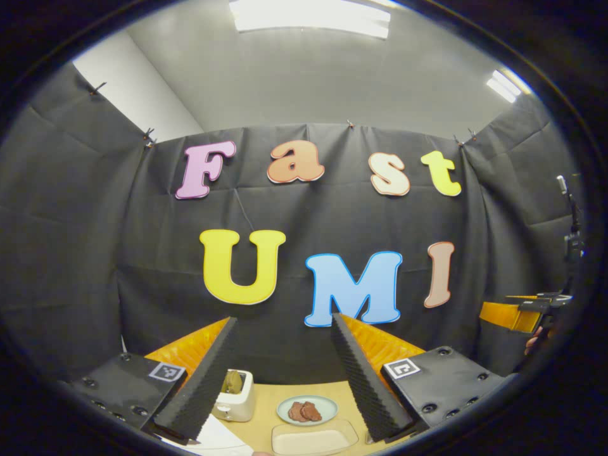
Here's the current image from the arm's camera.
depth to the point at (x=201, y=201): 75 cm
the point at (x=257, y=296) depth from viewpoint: 68 cm
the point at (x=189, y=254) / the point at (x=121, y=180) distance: 63 cm
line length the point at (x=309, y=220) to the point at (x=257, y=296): 37 cm
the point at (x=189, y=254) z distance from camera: 70 cm
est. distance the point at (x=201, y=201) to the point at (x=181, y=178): 19 cm
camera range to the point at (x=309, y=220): 74 cm
